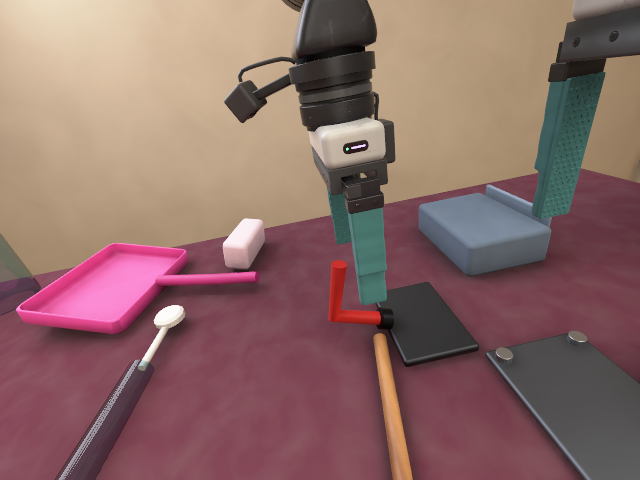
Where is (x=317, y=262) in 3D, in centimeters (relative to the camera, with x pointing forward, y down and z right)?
(56.3, 4.3, -0.5)

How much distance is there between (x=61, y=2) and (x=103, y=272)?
1.287m

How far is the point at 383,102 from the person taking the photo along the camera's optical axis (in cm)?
148.4

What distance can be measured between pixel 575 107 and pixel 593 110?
0.048 ft

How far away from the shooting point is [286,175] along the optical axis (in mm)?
1585

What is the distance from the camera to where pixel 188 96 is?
4.458ft

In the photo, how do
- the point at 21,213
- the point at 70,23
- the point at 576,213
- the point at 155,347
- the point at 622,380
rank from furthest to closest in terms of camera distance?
the point at 21,213 → the point at 70,23 → the point at 576,213 → the point at 155,347 → the point at 622,380

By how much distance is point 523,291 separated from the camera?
411 mm

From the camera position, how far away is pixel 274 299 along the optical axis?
1.588 feet

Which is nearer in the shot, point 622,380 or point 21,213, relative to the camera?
point 622,380

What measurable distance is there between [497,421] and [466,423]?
0.028 meters

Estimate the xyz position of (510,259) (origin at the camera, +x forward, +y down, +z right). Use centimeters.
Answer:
(44.5, 3.0, 28.9)

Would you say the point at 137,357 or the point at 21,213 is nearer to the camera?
the point at 137,357

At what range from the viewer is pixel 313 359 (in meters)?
0.366

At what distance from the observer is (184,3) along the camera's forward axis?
47.58 inches

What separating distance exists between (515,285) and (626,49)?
0.349 m

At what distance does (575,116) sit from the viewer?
0.639 feet

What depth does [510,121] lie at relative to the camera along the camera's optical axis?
1.616m

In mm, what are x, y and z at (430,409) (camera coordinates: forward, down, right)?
(291, 168, 110)

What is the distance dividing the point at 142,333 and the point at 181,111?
4.090 feet

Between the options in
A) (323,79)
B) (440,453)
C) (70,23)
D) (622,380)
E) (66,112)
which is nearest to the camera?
(323,79)

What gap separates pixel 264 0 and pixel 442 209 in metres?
1.270

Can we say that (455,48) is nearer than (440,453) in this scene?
No
